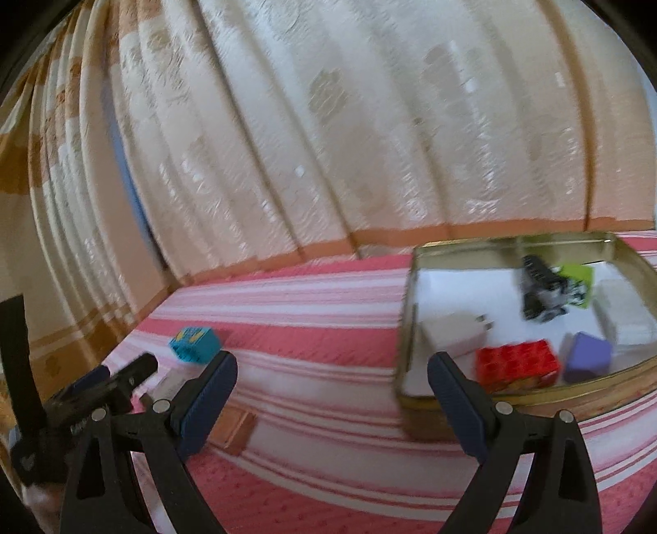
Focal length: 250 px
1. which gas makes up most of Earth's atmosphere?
Nitrogen
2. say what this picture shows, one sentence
A wrist-camera view of black gripper fingers near a metal-rimmed tray of small items, with a few blocks outside it and curtains behind.
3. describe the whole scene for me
A gold-coloured tray on the right holds a red studded brick, a purple block, whitish pieces and some black and green items. A blue studded block and an orange-brown block lie outside it on striped cloth. Black gripper parts fill the bottom edge, and pale patterned curtains hang behind.
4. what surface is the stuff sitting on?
It's on a surface covered with a pink and white striped cloth.
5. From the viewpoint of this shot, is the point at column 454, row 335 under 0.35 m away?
yes
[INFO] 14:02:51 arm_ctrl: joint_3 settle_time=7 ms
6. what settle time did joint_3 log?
The log gives a settle time of 7 ms for joint_3.
